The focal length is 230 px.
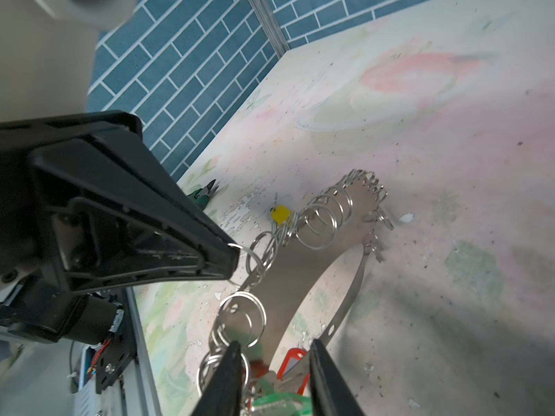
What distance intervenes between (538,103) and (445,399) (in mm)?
253

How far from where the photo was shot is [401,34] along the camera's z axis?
420mm

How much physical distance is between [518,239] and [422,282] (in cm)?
6.9

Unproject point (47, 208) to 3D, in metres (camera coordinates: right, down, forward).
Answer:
(-0.082, 0.000, 0.081)

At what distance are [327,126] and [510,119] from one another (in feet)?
0.696

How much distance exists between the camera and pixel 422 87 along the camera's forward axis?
0.316m

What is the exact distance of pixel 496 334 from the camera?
0.488ft

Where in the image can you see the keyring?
[264, 252]

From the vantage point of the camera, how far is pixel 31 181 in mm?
77

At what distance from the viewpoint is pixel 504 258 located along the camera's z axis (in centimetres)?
16.9

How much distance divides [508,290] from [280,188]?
0.264 m

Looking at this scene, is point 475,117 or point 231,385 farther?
point 475,117

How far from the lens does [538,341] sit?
138mm

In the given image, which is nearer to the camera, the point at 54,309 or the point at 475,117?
the point at 475,117

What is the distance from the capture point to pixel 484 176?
0.210m

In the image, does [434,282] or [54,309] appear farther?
[54,309]

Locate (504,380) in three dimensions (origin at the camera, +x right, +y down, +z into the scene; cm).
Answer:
(13.2, 9.4, 13.6)

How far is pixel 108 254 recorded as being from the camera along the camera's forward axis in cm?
10.4
